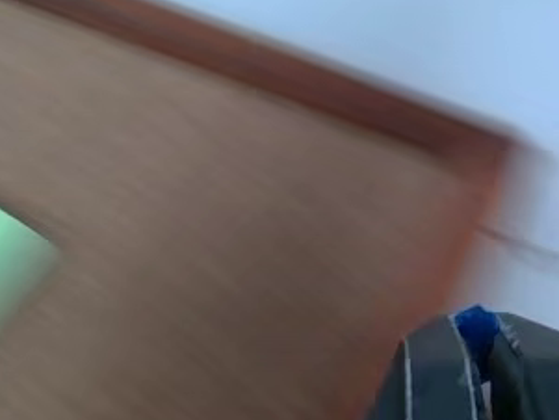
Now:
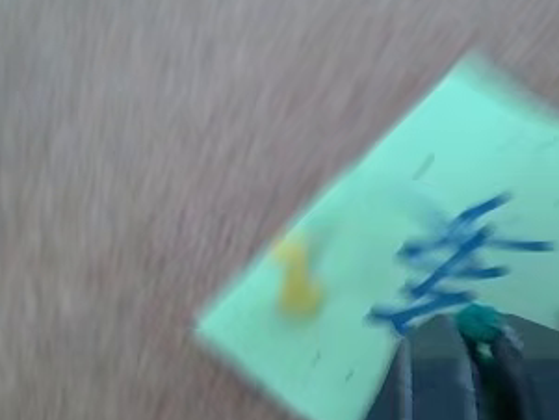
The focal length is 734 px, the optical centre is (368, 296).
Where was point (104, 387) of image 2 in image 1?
out of view
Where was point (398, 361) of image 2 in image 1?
on the gripper
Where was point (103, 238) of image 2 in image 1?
out of view
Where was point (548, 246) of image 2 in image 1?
out of view
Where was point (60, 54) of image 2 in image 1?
out of view
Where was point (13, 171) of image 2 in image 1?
out of view
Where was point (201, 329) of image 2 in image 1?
out of view
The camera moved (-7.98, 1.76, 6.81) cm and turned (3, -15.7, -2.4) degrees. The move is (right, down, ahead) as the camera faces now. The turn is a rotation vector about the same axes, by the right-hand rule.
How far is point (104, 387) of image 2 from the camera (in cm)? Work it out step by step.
Same point in image 1: out of view, so can't triangulate
Depth by eye ≈ 11.9 cm
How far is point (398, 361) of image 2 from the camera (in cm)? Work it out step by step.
Same point in image 1: it moves with the camera, so can't triangulate
Depth by eye ≈ 8.5 cm
